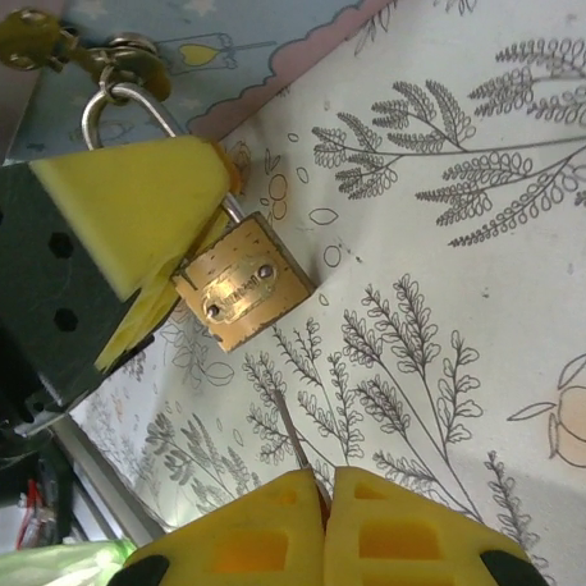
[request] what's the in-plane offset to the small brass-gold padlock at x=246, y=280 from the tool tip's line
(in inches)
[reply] left 0.7 in, up 1.0 in
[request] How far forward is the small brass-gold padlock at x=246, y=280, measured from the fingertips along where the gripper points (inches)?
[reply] 1.9 in
